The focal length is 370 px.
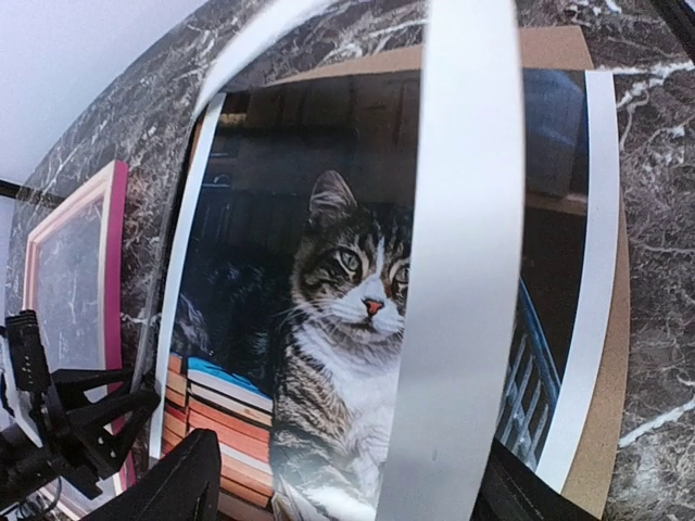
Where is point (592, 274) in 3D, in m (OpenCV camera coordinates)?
(0.119, 0.006, 0.146)

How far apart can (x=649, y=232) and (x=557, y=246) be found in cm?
5.2

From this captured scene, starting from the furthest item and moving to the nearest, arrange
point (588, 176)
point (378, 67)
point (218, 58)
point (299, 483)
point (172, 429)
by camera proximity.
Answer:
point (218, 58)
point (172, 429)
point (378, 67)
point (299, 483)
point (588, 176)

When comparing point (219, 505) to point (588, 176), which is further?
point (219, 505)

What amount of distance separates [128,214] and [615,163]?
405mm

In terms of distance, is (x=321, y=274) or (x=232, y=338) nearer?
(x=321, y=274)

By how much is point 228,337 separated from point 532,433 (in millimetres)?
195

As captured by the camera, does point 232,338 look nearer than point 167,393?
Yes

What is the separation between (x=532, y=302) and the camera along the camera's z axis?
15.8 cm

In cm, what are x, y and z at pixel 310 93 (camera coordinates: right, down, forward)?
(-1.9, -11.7, 24.3)

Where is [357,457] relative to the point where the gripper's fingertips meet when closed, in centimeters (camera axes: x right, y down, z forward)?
(1.1, 5.7, 9.4)

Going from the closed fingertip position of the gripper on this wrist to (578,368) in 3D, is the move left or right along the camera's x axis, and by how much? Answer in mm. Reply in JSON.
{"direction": "right", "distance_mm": 111}

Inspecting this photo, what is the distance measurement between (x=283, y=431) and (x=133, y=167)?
31.5 cm

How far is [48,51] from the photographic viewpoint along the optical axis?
375 millimetres

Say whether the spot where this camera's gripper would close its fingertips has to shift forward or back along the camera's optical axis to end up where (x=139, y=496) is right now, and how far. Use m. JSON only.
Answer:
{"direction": "back", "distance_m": 0.036}

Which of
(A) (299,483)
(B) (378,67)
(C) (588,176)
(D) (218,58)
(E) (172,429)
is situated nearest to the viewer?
(C) (588,176)

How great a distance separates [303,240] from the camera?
0.23m

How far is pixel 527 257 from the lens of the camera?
16.3 centimetres

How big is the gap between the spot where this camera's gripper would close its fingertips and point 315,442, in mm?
121

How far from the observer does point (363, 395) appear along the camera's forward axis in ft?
0.63

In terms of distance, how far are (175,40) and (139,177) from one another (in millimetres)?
185

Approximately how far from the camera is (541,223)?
161 mm

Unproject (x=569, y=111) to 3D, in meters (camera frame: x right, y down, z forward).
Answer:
(0.122, -0.079, 0.159)

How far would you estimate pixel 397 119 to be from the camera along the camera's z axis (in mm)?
208

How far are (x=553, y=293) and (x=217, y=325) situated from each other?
210 millimetres

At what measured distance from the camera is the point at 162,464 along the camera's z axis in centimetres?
7.0

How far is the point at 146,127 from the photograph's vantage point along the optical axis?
0.36 m
